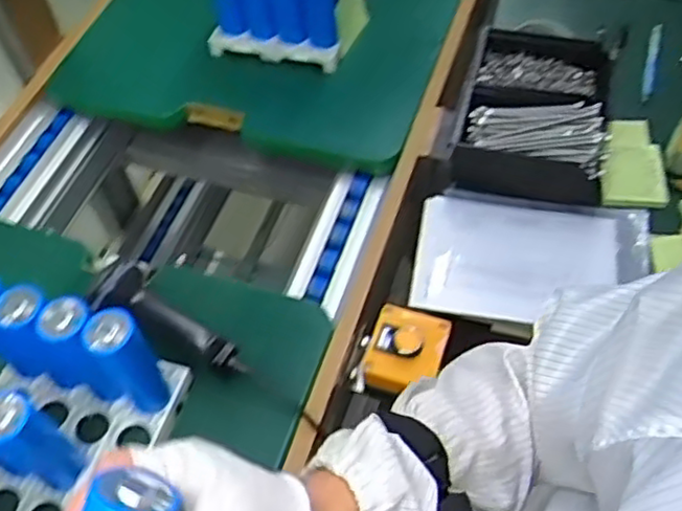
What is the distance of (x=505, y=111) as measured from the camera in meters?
0.823

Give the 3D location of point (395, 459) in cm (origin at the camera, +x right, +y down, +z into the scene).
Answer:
(3.1, 11.6, 40.3)

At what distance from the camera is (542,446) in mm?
461

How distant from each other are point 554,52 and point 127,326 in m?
0.624

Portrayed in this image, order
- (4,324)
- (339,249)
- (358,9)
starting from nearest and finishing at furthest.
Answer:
1. (4,324)
2. (339,249)
3. (358,9)

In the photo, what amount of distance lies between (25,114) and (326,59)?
0.409 m

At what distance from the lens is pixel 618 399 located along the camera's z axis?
1.244 ft

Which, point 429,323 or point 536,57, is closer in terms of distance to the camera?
point 429,323

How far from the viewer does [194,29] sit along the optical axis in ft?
3.077

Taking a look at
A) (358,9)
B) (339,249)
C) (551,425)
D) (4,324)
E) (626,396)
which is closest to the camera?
(626,396)

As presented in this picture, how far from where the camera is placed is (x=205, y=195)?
49.87 inches

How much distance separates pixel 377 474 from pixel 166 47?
72.2 cm

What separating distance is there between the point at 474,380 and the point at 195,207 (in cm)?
88.7

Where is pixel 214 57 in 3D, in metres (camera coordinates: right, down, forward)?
(-0.172, -0.271, 0.961)

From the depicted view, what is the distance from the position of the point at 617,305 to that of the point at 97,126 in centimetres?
75.5

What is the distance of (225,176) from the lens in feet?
3.411

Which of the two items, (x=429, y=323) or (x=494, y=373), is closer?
(x=494, y=373)

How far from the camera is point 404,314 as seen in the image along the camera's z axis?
707 millimetres

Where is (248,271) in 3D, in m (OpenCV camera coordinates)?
(-0.181, 0.032, 1.377)

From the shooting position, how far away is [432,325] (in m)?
0.697

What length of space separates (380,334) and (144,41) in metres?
0.517

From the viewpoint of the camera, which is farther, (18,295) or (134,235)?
(134,235)

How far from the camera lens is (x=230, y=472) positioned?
1.167ft
